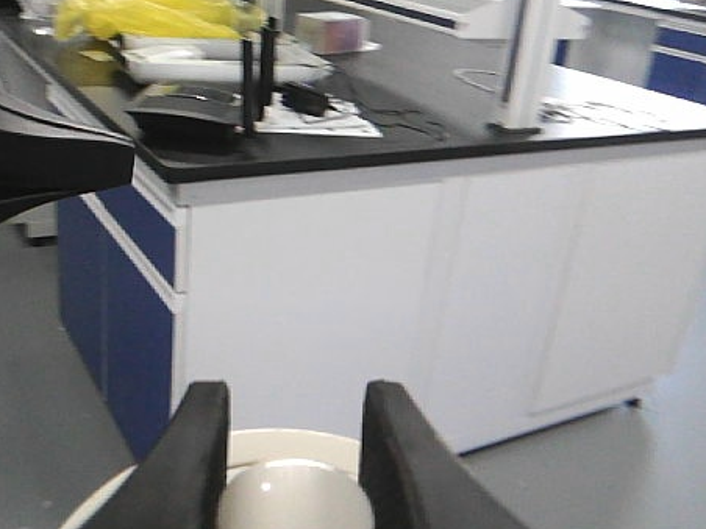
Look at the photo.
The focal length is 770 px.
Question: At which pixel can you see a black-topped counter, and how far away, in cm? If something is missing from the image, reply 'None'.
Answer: (420,119), 151 cm

